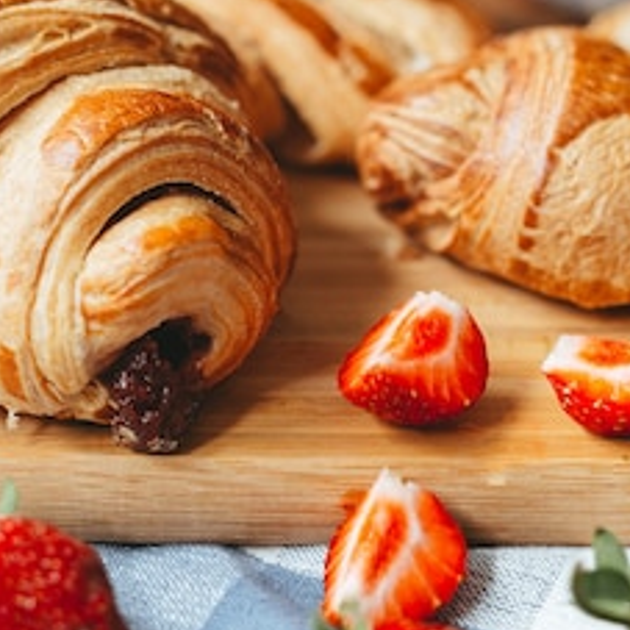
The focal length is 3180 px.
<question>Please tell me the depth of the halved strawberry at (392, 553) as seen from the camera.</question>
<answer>Approximately 0.501 metres.</answer>
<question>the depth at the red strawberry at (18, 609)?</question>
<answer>Somewhere near 0.475 metres.</answer>
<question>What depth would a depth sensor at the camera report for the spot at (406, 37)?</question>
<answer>The spot at (406, 37) sits about 0.632 metres away.</answer>
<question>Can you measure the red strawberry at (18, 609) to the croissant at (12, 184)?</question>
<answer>It's about 0.078 metres.</answer>
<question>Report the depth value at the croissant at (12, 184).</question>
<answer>Roughly 0.518 metres from the viewpoint.</answer>
